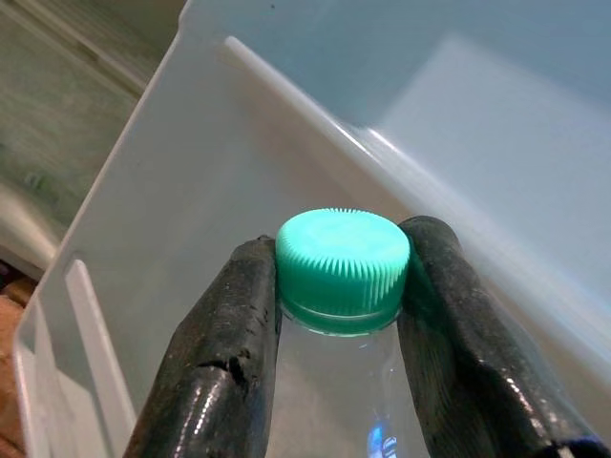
Pixel (x=157, y=102) — depth in mm?
267
What's the distance to pixel (x=130, y=59) from the camera position in mm?
523
what is distance of pixel (x=420, y=300) to the camera
(Unit: mm)
75
distance from camera to pixel (x=114, y=83) in mm?
489
